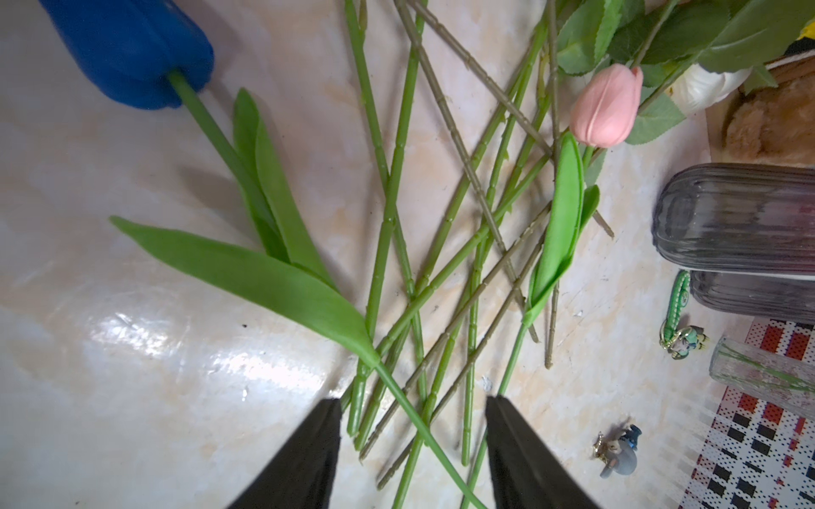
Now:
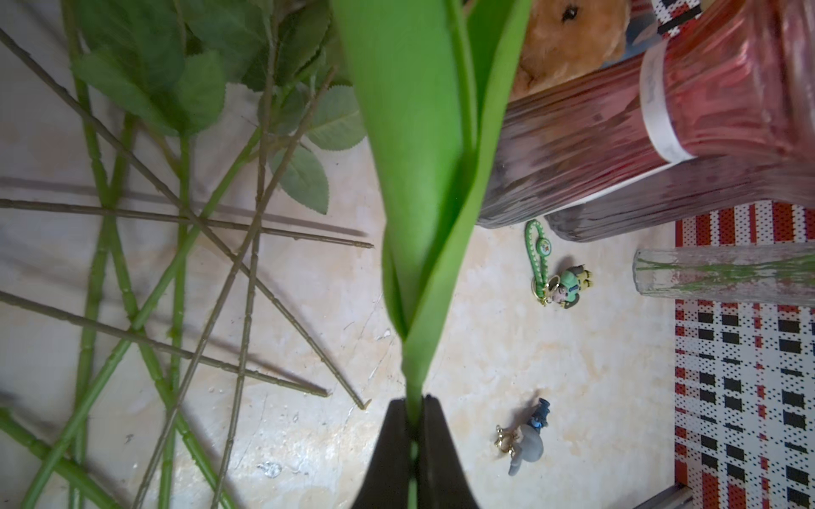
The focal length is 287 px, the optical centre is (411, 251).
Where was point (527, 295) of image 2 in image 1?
[656, 333]
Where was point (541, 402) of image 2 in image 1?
[632, 429]
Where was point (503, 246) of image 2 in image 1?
[661, 282]
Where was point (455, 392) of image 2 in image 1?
[592, 388]
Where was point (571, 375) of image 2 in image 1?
[650, 416]
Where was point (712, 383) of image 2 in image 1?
[726, 478]
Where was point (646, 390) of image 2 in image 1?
[680, 458]
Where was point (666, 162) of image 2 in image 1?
out of view
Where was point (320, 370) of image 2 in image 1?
[539, 321]
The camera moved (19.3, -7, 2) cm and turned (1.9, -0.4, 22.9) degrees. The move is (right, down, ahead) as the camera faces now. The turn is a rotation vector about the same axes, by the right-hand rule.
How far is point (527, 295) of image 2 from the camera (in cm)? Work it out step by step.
In image 1: (656, 333)
Lens distortion: small
With the camera's turn undone = (656, 333) rotated by (-1.9, 0.4, -22.9) degrees = (675, 240)
Disparity in x = 675 − 527 = 148 px
Pixels from centre = 675 − 411 = 264 px
Depth = (focal length × move right − pixels from centre × move ahead) ÷ disparity = (287 × 19.3 − 264 × 2) ÷ 148 = (5539.1 − 528) ÷ 148 = 5011.1 ÷ 148 = 33.9 cm
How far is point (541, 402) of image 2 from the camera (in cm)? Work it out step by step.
In image 1: (632, 429)
Lens distortion: small, but non-square pixels can throw off triangulation
Depth ≈ 33.3 cm
